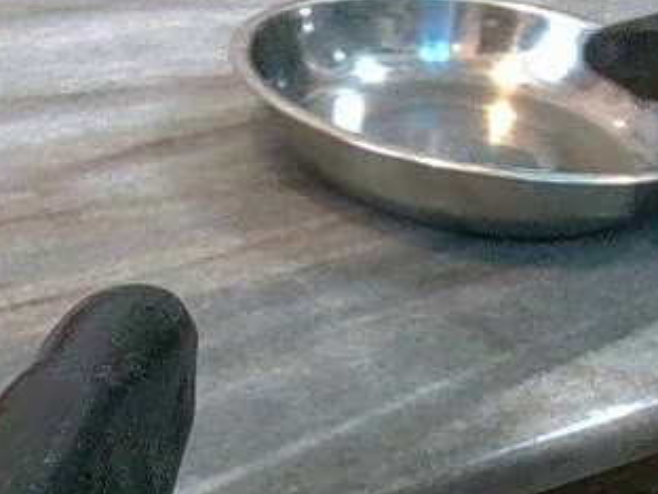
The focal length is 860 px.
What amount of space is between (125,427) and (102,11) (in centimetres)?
34.0

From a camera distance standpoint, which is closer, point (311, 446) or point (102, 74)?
point (311, 446)

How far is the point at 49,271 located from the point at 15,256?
0.01 meters

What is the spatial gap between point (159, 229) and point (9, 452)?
17.1cm

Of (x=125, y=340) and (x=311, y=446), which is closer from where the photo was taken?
(x=125, y=340)

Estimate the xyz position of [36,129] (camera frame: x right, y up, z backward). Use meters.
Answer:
(-0.092, 0.037, -0.282)

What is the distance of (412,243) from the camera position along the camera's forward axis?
238 mm

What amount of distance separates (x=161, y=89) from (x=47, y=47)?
0.201ft

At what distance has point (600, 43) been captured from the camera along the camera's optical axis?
304 millimetres

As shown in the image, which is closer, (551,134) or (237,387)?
(237,387)

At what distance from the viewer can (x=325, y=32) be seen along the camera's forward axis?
12.28 inches

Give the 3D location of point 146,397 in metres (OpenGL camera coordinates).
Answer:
(-0.017, -0.015, -0.083)

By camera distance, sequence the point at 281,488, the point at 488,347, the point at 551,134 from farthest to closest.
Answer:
the point at 551,134, the point at 488,347, the point at 281,488

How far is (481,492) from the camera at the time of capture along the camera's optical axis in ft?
0.57

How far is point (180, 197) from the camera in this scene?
25.1cm

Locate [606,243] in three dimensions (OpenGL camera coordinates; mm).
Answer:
(81, 1, -245)

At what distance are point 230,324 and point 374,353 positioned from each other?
0.03 metres

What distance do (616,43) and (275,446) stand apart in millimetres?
201

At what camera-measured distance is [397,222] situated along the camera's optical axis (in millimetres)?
248

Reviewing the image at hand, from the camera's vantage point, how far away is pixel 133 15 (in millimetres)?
385

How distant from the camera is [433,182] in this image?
0.738 ft

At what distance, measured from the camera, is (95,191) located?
0.25 metres

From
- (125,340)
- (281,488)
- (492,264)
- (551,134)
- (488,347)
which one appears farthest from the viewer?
(551,134)
